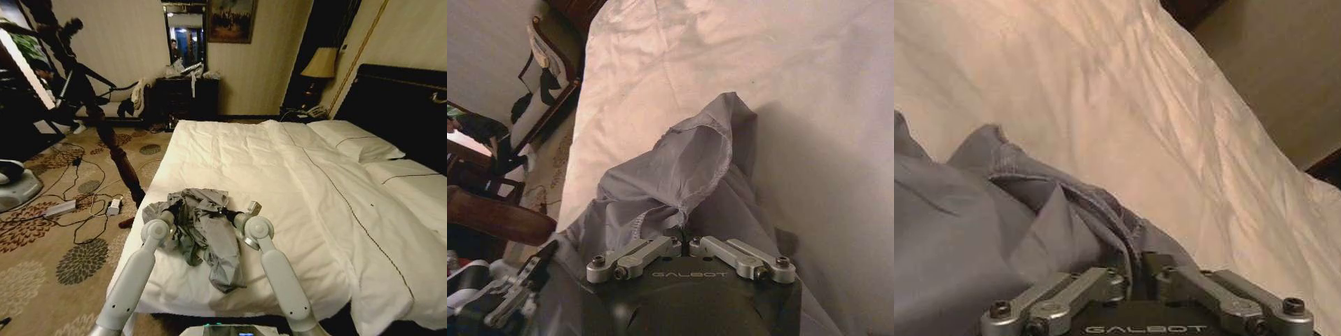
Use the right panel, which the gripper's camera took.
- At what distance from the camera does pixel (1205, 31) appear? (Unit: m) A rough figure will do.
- 3.37m.
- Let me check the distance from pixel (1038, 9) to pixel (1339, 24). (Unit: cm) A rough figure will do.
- 324cm.
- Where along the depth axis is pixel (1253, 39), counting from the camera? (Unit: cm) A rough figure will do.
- 335cm.
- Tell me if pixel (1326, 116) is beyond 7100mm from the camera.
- Nope.
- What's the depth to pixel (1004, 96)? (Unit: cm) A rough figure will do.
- 43cm.
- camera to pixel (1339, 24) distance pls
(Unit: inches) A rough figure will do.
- 126in.
